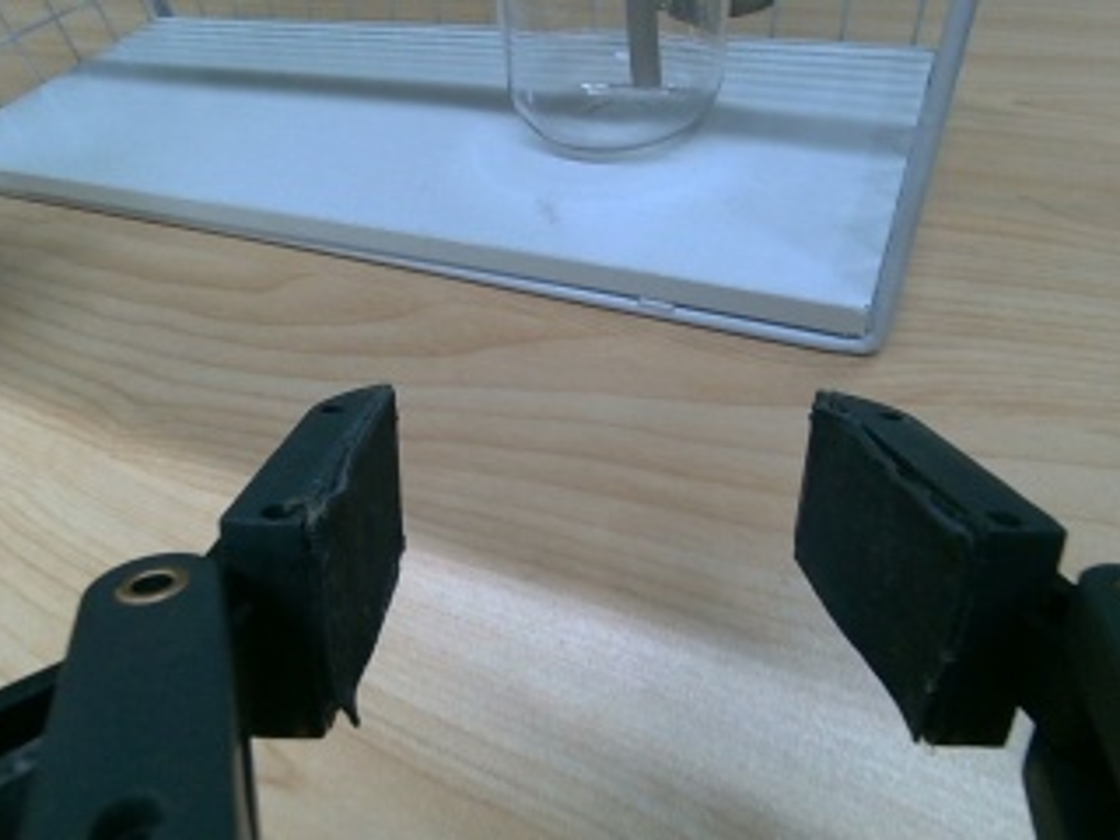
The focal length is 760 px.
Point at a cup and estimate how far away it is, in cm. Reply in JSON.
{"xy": [614, 61], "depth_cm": 21.8}
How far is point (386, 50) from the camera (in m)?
0.34
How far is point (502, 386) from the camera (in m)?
0.21
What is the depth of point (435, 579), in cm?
16.9
